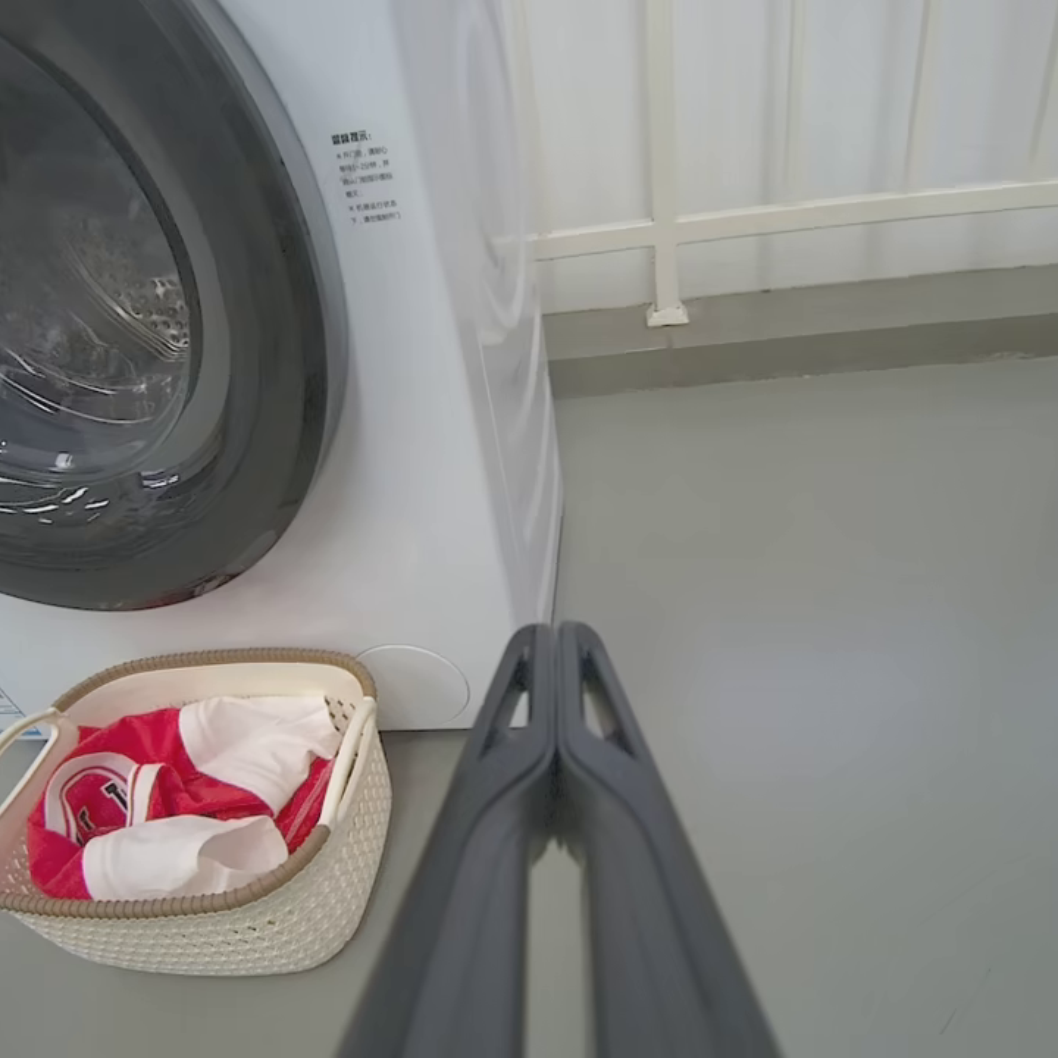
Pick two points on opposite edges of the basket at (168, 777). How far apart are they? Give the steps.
Physical size ≈ 25.9 cm
Opposite edges: (168, 656), (168, 972)
Size in the image = 972 − 656 = 316 px
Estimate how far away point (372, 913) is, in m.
0.572
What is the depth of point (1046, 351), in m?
1.178
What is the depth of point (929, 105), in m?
1.138
